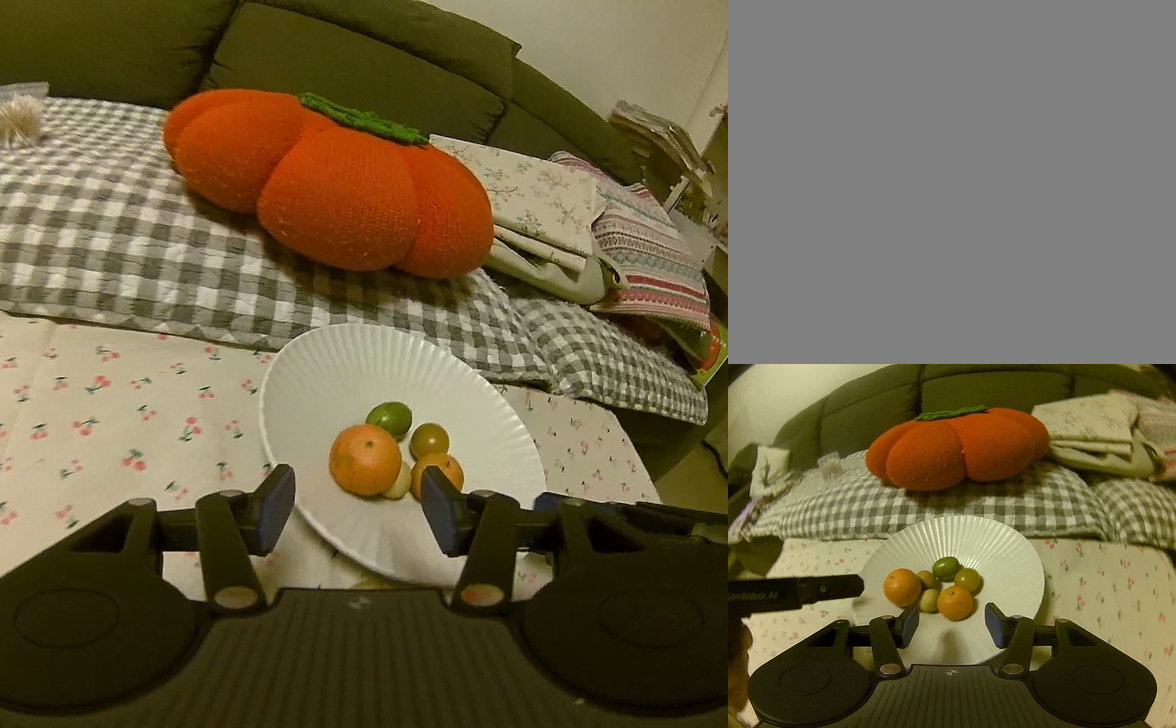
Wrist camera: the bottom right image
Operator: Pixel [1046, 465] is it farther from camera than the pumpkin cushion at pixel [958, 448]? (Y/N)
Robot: Y
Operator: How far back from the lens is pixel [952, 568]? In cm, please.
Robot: 24.4 cm
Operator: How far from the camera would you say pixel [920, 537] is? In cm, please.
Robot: 28.6 cm
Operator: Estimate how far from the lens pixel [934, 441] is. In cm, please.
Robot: 26.6 cm
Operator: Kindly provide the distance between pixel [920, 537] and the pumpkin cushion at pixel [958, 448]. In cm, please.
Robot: 13.5 cm
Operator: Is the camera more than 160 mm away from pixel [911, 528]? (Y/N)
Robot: Y
